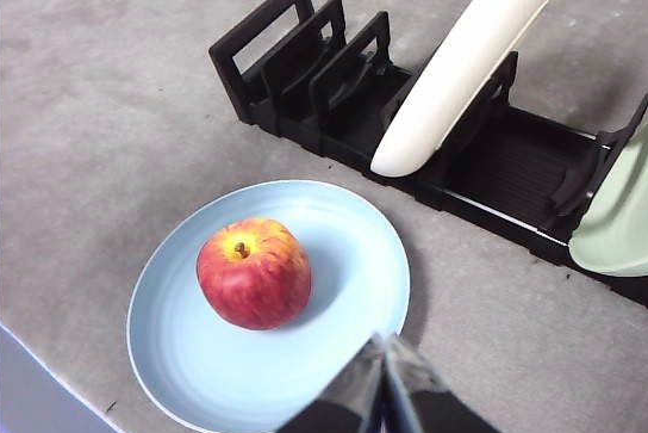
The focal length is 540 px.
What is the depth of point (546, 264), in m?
0.391
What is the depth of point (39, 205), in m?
0.472
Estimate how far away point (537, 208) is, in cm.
41.2
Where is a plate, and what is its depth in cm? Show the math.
Pixel: (341, 272)
Endpoints: (145, 391), (376, 210)
Size in the image = √((376 - 145)² + (391 - 210)²) = 293 px
Physical size ≈ 20.1 cm
Depth = focal length · physical size / size in the image = 540 · 20.1 / 293 = 37.0 cm
